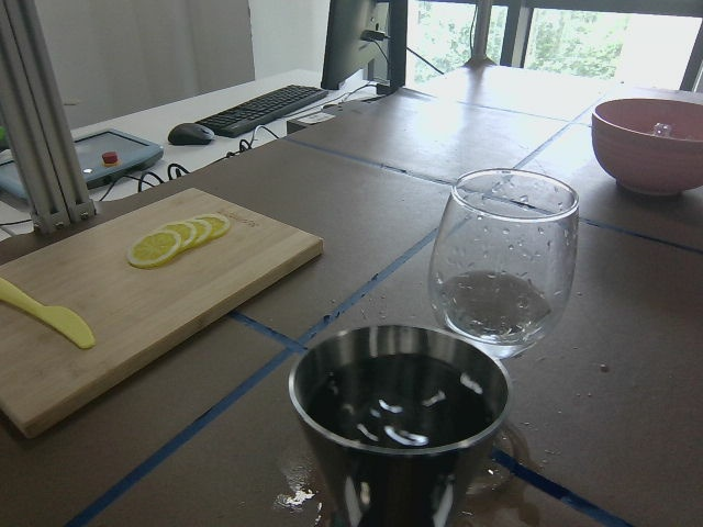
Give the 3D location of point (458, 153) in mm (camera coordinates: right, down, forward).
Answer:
(181, -193, 871)

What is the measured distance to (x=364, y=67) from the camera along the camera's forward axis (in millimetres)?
1186

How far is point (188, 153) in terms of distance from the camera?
3.868 ft

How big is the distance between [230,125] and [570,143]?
2.706ft

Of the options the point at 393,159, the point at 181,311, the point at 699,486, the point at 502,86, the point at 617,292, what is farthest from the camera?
the point at 502,86

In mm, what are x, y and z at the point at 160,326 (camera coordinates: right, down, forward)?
(-173, 55, 463)

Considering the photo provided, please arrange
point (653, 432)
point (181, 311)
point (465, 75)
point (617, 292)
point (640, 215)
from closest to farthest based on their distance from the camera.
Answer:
point (653, 432) < point (181, 311) < point (617, 292) < point (640, 215) < point (465, 75)

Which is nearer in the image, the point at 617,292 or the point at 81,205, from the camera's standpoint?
the point at 617,292

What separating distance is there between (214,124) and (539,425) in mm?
1173

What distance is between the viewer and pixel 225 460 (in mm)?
361

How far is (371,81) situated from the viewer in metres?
1.284

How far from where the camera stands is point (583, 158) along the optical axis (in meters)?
0.841

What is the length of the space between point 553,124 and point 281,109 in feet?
2.451

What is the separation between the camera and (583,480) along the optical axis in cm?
34.2

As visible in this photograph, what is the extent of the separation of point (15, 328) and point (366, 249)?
36.1 centimetres

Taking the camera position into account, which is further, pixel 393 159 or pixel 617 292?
pixel 393 159

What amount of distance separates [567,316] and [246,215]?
39.4 centimetres

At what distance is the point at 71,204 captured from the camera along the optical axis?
0.623 m

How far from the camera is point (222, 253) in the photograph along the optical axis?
57.1cm

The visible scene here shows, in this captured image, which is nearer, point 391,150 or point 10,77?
point 10,77

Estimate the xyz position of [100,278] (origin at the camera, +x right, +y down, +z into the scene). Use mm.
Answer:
(-262, 12, 532)

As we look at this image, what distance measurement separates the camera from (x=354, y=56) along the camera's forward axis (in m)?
1.119

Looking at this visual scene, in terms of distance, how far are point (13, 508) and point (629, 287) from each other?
565mm
